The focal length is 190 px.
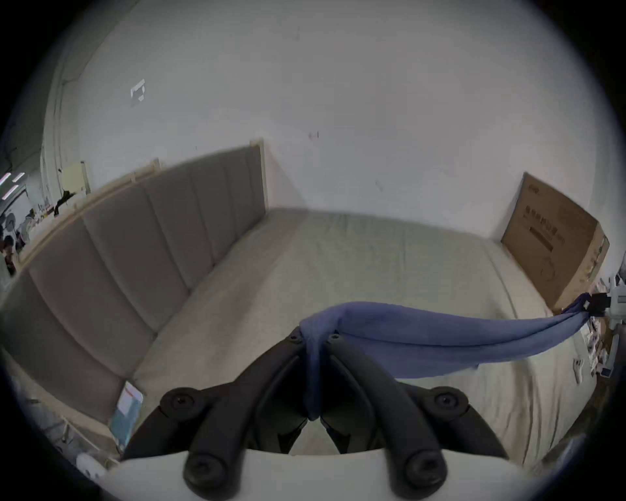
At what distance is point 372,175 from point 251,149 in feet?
1.840

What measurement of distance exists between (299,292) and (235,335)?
19.8 cm

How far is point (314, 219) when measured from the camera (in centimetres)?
84.7

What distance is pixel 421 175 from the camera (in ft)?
2.440

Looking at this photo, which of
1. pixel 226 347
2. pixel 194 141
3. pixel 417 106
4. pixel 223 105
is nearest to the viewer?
pixel 226 347

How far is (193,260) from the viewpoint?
47.7cm

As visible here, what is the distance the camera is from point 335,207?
0.931m

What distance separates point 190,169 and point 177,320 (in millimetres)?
404

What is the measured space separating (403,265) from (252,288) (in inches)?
18.94

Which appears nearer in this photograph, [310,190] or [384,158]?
[384,158]

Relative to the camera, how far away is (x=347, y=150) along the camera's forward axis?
0.758 metres

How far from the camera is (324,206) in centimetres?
93.9

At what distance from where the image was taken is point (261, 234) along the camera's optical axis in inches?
28.71

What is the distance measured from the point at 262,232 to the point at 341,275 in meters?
0.386

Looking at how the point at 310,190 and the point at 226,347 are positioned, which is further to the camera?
the point at 310,190

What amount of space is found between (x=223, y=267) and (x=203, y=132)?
0.828 meters

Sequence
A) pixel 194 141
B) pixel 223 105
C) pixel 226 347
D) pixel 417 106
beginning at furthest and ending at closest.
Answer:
pixel 194 141, pixel 223 105, pixel 417 106, pixel 226 347

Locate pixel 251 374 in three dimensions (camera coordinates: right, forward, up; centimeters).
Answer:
(-2.6, 6.3, -5.1)

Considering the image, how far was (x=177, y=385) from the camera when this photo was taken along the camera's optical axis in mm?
242

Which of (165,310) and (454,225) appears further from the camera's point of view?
(454,225)

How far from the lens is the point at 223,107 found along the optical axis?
699 millimetres

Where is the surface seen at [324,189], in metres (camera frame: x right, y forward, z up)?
(0.054, 0.889, 0.306)

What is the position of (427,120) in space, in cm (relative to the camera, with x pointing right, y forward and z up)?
(51.1, 58.8, 58.3)
